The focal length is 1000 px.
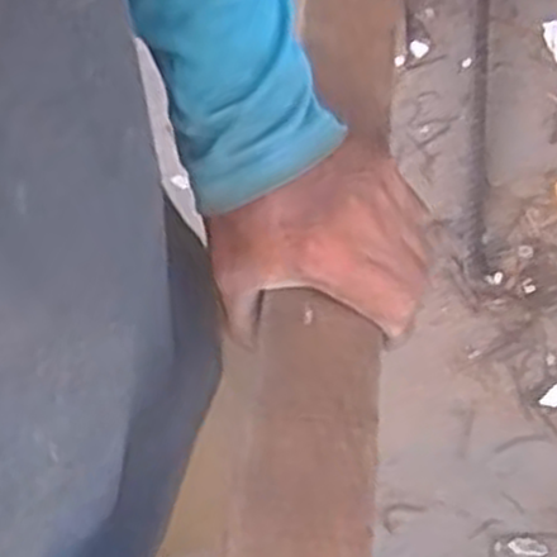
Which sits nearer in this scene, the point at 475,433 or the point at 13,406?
the point at 13,406

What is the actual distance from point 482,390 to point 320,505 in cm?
94.9

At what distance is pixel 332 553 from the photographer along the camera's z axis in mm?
419

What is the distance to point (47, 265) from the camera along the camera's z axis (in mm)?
339

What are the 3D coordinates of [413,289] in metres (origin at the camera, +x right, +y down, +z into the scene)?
(0.067, 0.005, 0.486)

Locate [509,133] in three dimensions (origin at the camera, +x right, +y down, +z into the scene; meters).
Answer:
(0.371, -0.232, 1.578)

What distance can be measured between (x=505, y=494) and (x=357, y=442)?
2.839ft

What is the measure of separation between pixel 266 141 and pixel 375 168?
0.197 feet

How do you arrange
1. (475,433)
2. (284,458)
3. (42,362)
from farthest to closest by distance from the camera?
(475,433), (284,458), (42,362)

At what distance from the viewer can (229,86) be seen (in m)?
0.476

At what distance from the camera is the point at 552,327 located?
4.535ft

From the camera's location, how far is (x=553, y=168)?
5.045 ft

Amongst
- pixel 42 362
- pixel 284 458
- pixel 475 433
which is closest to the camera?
pixel 42 362

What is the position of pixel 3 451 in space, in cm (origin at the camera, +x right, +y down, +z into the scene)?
(-10.0, 6.4, 37.6)

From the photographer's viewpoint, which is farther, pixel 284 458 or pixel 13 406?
pixel 284 458

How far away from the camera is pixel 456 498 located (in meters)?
1.258

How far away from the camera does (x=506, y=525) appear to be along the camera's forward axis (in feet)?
4.019

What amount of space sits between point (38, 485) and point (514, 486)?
0.969m

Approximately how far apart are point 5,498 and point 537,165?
51.13 inches

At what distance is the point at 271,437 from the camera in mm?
446

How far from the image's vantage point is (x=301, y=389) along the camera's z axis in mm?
464

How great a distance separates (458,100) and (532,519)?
28.42 inches
